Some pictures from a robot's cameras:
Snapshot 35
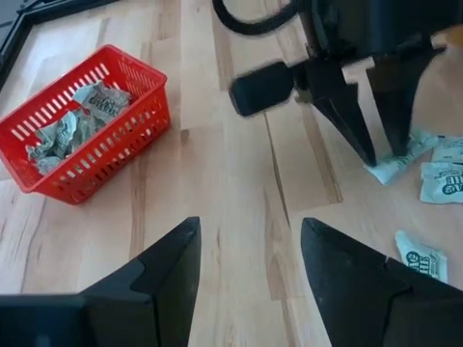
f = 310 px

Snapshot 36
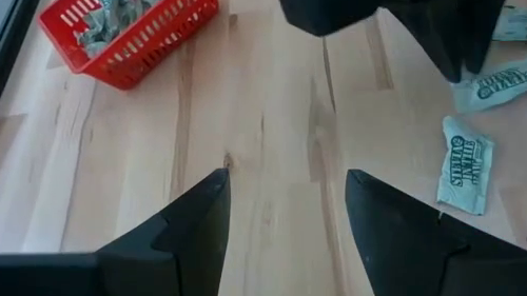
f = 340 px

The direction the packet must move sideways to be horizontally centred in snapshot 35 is left.
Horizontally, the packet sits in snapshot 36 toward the right.
